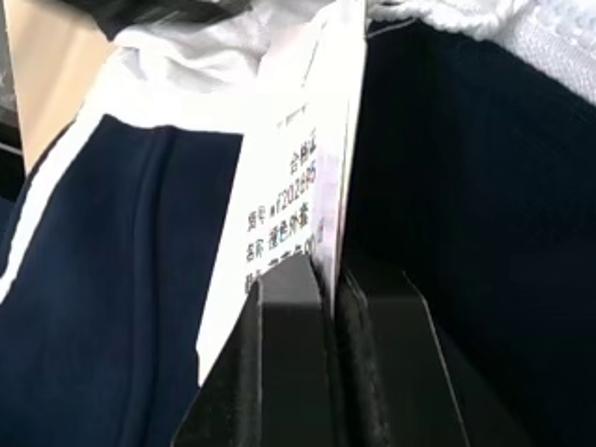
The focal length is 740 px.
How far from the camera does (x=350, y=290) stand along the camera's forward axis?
80 millimetres

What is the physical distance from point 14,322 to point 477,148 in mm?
111

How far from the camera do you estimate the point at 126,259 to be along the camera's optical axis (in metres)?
0.149

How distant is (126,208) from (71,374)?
36 millimetres

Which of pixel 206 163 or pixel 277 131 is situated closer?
pixel 277 131

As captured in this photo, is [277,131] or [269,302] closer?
[269,302]

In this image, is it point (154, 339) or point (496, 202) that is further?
point (154, 339)

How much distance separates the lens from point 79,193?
6.62 inches

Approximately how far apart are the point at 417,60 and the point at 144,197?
6.9 cm

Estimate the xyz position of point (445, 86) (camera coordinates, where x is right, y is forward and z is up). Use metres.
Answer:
(0.021, 0.107, 0.020)

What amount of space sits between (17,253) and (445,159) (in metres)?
0.115

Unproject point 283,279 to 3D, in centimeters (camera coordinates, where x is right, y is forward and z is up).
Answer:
(-0.2, 8.2, -0.6)

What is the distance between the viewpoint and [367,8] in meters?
0.104

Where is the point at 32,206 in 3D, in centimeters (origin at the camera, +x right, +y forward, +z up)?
(-6.6, 18.0, 0.4)

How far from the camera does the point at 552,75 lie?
0.311ft

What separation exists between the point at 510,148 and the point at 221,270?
53mm

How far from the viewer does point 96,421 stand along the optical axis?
13.3cm

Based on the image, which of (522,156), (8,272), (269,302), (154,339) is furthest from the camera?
(8,272)

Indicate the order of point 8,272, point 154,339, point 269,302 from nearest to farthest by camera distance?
point 269,302 < point 154,339 < point 8,272

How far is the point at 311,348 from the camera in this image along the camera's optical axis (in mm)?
69

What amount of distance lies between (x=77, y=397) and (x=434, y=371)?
9.1cm

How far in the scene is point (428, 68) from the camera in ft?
0.355

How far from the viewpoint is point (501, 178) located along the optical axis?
0.099 meters
